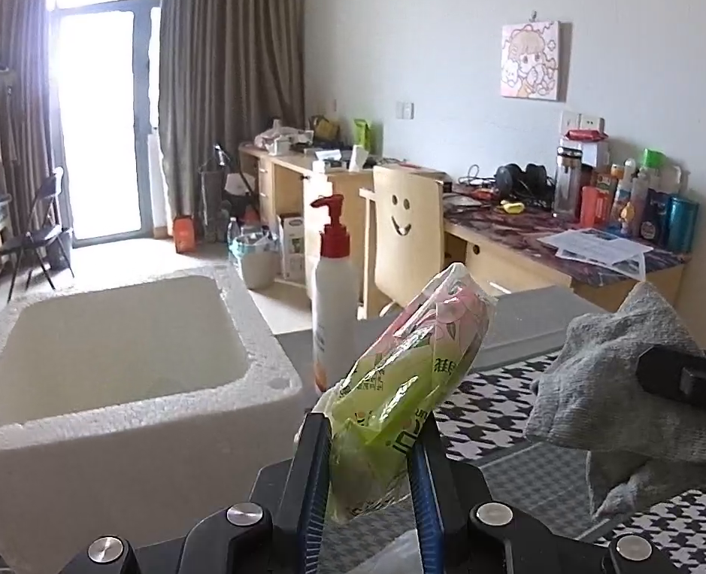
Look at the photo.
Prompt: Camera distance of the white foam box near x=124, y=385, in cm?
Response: 30.8 centimeters

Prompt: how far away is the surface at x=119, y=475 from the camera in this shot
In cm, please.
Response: 16.2 centimeters

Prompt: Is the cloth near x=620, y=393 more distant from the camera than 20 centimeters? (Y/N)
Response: N

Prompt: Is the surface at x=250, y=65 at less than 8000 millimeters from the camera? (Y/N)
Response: Y

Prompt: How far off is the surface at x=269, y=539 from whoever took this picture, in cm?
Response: 7.1 centimeters

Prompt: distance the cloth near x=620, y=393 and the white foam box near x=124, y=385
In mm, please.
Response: 315 millimeters

